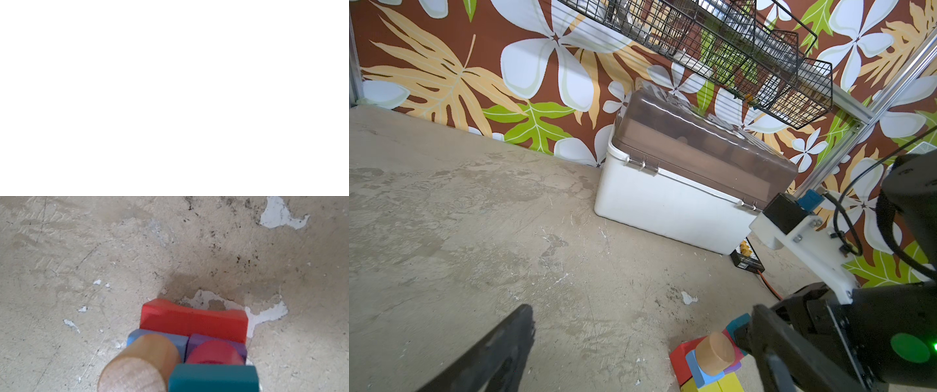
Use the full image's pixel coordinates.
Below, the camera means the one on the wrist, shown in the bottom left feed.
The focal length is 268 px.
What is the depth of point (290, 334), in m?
0.175
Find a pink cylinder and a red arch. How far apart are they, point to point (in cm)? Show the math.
Pink cylinder: at (214, 352), depth: about 12.0 cm
Red arch: at (191, 319), depth: about 14.7 cm
Gap across the image: about 1.5 cm
Depth gap = 14.7 - 12.0 = 2.7 cm
Straight-line distance = sqrt(gap across the image^2 + depth gap^2) = sqrt(1.5^2 + 2.7^2) = 3.1 cm
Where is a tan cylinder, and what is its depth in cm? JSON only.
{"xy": [134, 386], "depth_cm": 10.4}
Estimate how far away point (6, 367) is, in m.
0.185
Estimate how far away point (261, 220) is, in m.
0.177
